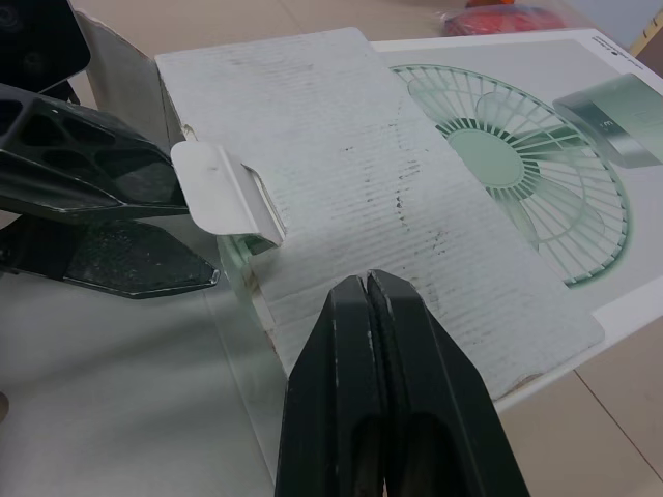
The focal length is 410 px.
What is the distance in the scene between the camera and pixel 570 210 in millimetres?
142

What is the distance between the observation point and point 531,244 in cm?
13.0

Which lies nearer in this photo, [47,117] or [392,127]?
[47,117]

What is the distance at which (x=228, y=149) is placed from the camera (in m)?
0.13

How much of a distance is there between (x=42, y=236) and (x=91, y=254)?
1.8 centimetres

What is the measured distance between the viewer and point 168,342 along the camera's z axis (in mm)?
171

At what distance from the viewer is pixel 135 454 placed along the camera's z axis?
0.477 ft

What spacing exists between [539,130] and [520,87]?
31 millimetres

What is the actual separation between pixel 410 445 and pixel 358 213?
0.07 m

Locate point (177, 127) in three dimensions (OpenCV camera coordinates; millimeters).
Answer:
(-61, -50, 160)

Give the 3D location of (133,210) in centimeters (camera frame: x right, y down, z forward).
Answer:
(-5.2, -1.1, 10.6)

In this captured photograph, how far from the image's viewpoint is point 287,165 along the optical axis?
0.13 m

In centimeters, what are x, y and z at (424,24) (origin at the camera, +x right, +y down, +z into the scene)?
(9.4, -23.6, 41.4)

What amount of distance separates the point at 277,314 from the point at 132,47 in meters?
0.12

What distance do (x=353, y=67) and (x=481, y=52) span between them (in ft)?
0.26

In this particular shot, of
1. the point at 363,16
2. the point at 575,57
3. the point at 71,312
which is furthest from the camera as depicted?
the point at 363,16

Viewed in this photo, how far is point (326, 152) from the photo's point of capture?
13.2 centimetres

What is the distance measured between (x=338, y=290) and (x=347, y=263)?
0.069 ft

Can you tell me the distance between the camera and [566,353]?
106 mm

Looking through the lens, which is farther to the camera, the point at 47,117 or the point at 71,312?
the point at 71,312

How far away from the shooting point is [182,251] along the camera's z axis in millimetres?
173

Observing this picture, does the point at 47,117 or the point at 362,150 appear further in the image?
the point at 362,150

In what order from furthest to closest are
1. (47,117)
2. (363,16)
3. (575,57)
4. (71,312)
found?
(363,16) > (575,57) > (71,312) > (47,117)
